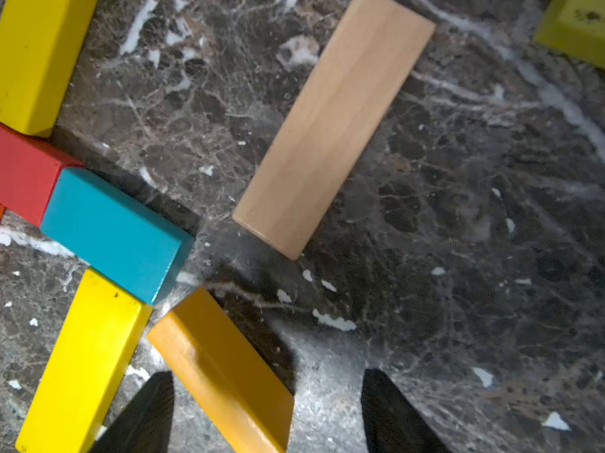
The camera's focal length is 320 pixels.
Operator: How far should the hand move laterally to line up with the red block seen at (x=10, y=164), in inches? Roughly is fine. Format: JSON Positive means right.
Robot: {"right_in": -4}
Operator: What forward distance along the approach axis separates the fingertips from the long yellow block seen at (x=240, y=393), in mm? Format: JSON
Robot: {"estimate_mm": 9}
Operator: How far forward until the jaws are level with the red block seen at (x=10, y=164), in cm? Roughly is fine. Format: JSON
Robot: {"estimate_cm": 7}
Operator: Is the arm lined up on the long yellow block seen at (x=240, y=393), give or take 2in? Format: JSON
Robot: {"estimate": true}
